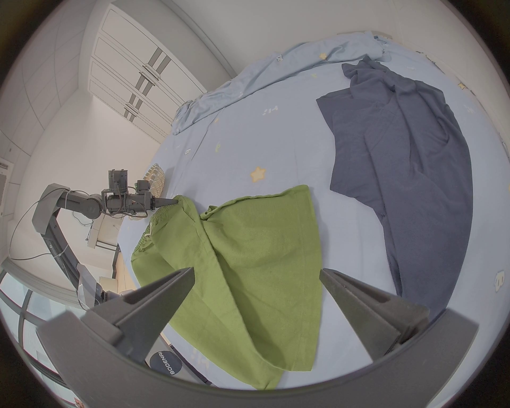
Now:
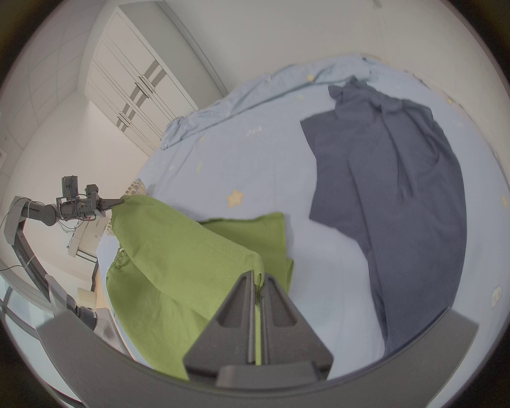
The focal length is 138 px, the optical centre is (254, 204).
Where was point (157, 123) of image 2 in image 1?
[166, 109]
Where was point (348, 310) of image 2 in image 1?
[366, 269]
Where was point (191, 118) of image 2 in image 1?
[202, 101]
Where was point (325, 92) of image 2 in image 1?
[339, 71]
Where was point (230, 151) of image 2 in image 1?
[248, 130]
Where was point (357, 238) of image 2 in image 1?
[373, 206]
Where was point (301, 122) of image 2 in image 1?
[317, 100]
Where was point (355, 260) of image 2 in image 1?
[371, 225]
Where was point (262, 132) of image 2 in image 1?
[279, 111]
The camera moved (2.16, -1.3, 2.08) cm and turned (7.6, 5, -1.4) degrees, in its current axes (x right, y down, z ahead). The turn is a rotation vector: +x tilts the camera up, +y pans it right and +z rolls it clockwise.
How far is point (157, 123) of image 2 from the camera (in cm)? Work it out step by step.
Match in image 1: (166, 109)
Lens distortion: too large to triangulate
Depth by eye ≈ 129.7 cm
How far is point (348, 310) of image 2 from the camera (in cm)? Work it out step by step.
Match in image 1: (366, 269)
Lens distortion: too large to triangulate
Depth by eye ≈ 10.4 cm
